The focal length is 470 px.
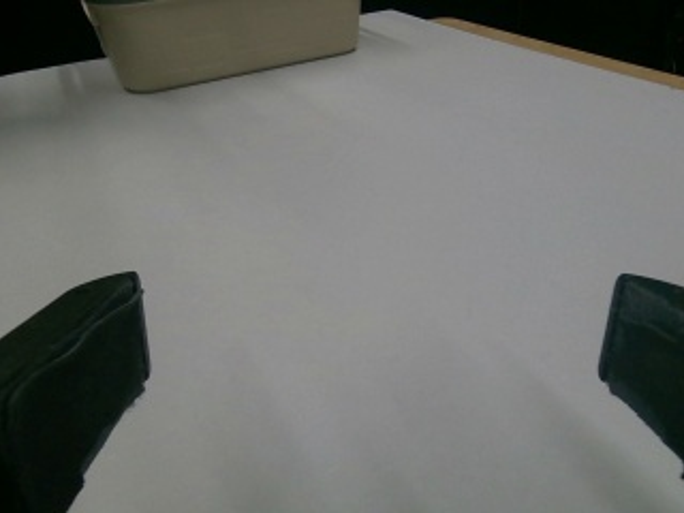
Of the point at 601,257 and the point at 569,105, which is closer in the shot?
the point at 601,257

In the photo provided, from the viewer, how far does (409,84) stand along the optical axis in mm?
410

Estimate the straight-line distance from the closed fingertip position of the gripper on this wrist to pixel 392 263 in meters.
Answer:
0.11

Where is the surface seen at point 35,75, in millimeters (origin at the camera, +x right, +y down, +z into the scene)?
(-308, -182, 457)

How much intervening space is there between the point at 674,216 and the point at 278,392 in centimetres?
22.2

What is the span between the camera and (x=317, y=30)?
1.492ft

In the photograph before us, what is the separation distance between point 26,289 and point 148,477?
123 millimetres

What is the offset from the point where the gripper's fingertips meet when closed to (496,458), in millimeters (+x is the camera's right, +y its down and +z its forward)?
(41, 56, 32)

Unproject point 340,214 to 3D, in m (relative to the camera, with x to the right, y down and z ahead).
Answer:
(-0.001, -0.023, 0.253)

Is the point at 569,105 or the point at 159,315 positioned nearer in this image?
the point at 159,315

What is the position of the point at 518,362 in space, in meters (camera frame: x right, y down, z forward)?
(0.065, 0.039, 0.173)

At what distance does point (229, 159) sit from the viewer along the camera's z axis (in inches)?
12.09

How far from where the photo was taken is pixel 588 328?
185mm

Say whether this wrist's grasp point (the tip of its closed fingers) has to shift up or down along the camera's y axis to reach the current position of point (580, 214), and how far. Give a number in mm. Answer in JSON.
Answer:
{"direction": "up", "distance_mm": 28}

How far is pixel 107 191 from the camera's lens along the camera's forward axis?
280 mm

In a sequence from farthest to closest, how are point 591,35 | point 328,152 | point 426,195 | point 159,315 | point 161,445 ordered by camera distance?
point 591,35
point 328,152
point 426,195
point 159,315
point 161,445

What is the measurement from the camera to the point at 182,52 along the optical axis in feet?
1.33

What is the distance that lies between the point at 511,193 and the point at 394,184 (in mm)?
67

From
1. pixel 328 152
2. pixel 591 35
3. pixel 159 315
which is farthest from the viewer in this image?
pixel 591 35

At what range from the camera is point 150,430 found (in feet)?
0.51

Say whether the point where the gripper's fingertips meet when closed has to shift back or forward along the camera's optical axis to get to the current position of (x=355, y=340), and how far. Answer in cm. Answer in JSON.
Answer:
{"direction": "forward", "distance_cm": 7.0}

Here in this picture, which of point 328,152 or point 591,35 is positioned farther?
point 591,35

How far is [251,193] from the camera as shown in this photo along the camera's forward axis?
273mm

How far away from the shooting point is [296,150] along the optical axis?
314mm

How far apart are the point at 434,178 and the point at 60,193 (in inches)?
8.94

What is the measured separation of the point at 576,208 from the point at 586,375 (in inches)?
4.53

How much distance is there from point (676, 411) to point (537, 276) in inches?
5.59
